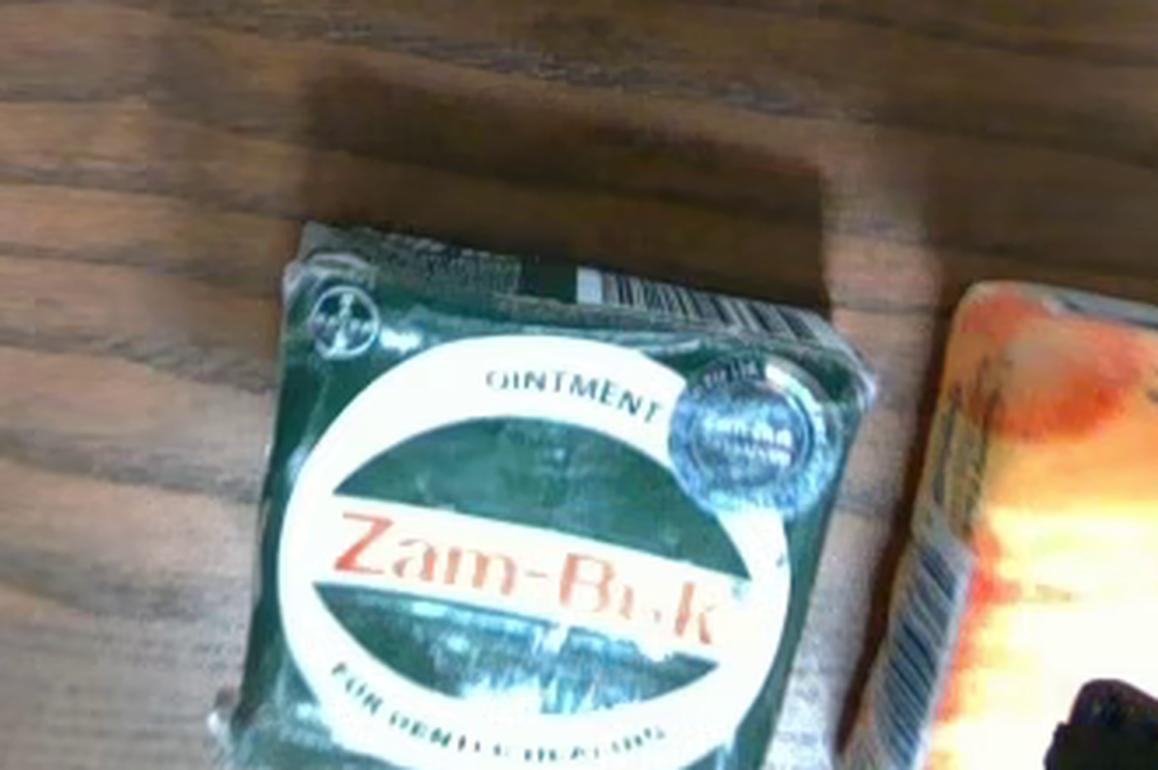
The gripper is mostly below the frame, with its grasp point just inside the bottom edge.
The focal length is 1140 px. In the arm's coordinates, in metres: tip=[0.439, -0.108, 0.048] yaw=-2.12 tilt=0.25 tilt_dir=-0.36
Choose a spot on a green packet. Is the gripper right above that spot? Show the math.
Green packet: at (565, 432)
Spot straight below the gripper: (495, 607)
Gap right in the image ~ 0.007 m
Gap up in the image ~ 0.021 m
Image right, in the arm's axes = (cos(yaw), sin(yaw)) = (cos(-2.12), sin(-2.12)) = (-0.522, -0.853)
Image up, in the arm's axes = (-sin(yaw), cos(yaw)) = (0.853, -0.522)
Move = gap right * image right + gap up * image up = 0.007 * (-0.522, -0.853) + 0.021 * (0.853, -0.522) = (0.014, -0.017) m
New position = tip + move = (0.439, -0.108) + (0.014, -0.017) = (0.453, -0.125) m
Distance to move = sqrt(0.014**2 + (-0.017)**2) = 0.022 m
Lined up (within 0.02 m)? 0.022 >= 0.02, so no
